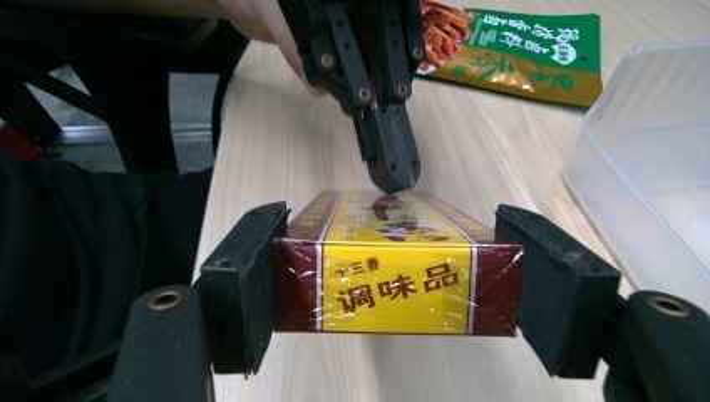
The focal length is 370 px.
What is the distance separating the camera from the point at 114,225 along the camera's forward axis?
0.28 m

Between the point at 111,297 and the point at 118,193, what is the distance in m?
0.11

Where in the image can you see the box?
(394,226)

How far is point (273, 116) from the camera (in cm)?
31.6

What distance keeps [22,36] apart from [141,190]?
17.9 cm

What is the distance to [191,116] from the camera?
4.341 feet

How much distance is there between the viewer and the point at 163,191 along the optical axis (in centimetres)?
34.1

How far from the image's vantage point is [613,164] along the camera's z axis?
0.692 feet

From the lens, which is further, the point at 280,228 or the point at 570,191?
the point at 570,191

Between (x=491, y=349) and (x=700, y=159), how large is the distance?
19.7 centimetres

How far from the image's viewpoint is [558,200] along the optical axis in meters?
0.26

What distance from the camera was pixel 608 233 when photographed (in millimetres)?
229

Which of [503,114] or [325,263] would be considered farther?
[503,114]

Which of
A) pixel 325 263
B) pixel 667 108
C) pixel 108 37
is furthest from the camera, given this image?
pixel 108 37

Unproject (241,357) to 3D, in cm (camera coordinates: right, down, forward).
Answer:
(-1.9, 2.7, 6.2)

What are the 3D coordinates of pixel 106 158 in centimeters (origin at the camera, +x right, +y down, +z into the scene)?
(-86.5, -14.9, 126.0)

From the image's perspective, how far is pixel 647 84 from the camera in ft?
0.74

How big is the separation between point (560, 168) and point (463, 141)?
0.08 metres
